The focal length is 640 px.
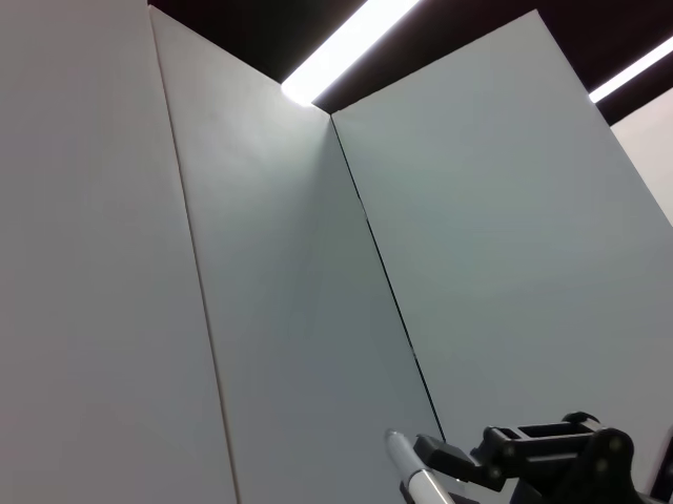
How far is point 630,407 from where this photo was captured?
79.4 centimetres

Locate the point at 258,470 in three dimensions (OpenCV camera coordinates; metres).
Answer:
(-0.067, 0.203, 0.602)

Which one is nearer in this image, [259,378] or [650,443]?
[259,378]

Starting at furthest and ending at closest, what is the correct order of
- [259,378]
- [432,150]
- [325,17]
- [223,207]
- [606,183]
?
1. [325,17]
2. [432,150]
3. [606,183]
4. [223,207]
5. [259,378]

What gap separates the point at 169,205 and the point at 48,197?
14.4 centimetres

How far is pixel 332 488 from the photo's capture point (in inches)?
26.34

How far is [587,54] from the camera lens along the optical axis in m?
3.25

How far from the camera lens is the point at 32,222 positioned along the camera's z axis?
21.43 inches

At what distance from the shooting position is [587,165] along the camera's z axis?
928 millimetres

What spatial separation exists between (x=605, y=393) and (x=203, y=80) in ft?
2.20

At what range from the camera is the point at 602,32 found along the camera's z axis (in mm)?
3121

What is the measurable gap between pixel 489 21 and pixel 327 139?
2.27 meters

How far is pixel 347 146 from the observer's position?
3.743 feet

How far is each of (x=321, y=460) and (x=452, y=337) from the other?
32.8 cm

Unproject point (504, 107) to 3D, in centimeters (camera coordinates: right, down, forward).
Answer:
(27.6, -23.3, 102.0)

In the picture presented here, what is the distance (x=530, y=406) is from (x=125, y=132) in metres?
0.61

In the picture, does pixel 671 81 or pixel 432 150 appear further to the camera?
pixel 671 81

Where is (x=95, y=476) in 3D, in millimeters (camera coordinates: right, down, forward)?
(-172, 164, 476)

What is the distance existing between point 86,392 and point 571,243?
668mm

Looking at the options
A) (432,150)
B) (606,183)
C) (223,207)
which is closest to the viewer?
(223,207)

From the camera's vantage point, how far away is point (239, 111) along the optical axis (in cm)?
92.0

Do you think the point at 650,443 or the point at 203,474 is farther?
the point at 650,443

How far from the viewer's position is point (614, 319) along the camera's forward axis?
83.8 centimetres
